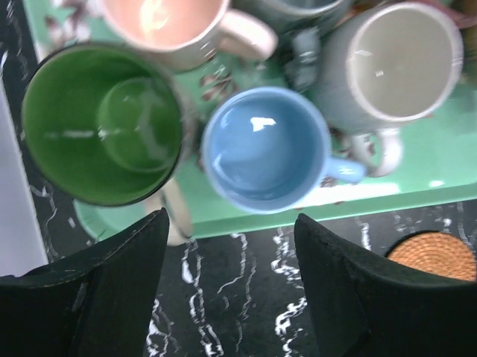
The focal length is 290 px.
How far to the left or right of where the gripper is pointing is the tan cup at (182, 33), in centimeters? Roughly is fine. left by 5 cm
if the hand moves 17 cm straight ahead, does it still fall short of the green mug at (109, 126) nope
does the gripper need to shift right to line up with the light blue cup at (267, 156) yep
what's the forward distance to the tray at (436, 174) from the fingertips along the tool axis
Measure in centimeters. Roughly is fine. 12 cm
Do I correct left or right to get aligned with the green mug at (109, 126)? left
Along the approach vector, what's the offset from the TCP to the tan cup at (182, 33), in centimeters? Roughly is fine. 19 cm
